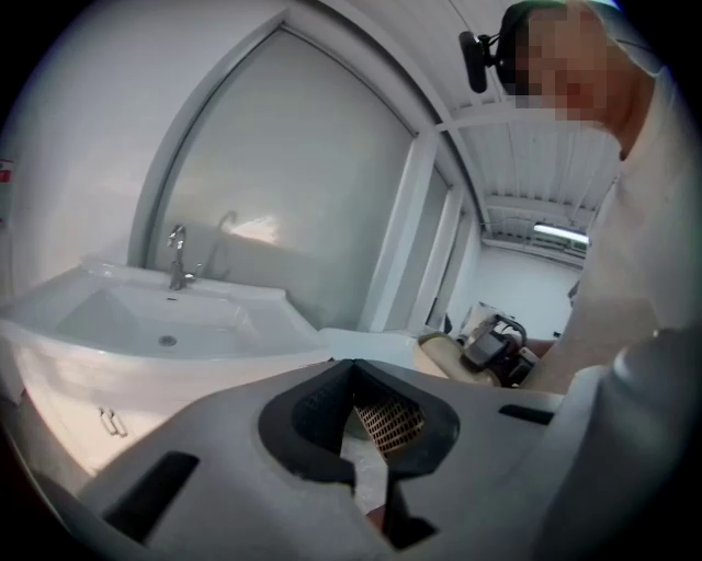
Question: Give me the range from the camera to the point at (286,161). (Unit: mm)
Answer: 788 millimetres

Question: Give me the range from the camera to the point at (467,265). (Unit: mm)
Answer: 2513 millimetres

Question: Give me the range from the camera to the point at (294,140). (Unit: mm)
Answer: 769 millimetres

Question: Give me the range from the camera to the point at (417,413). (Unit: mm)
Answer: 55 millimetres

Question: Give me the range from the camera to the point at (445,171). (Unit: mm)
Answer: 1639 millimetres

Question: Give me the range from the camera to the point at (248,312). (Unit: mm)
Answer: 601 millimetres

